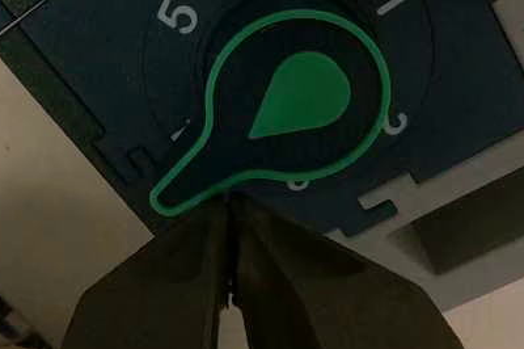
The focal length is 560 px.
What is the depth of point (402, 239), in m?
0.171
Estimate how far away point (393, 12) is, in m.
0.135
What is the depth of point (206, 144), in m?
0.137
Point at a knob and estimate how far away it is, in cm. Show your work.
Position in the image: (290, 109)
Edges: (204, 90), (360, 154)
Span in pixels = √((360 - 204)² + (154 - 90)²) = 169 px
True span ≈ 3.9 cm
Depth = focal length · true span / span in pixels = 560 · 3.9 / 169 = 12.9 cm
